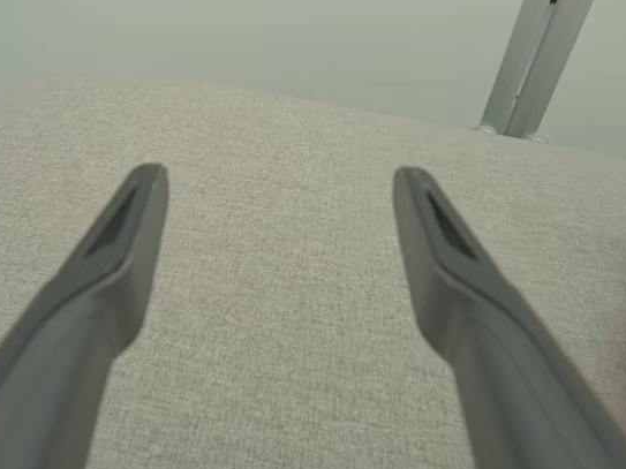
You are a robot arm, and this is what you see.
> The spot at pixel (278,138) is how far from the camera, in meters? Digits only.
0.390
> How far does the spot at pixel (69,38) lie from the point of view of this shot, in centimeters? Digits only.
74.1
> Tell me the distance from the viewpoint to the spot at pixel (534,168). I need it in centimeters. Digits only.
41.8
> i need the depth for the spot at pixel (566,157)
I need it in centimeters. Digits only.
44.3
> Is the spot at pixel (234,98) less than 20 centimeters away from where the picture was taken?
No
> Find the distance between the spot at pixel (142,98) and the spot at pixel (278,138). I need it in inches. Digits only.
4.7
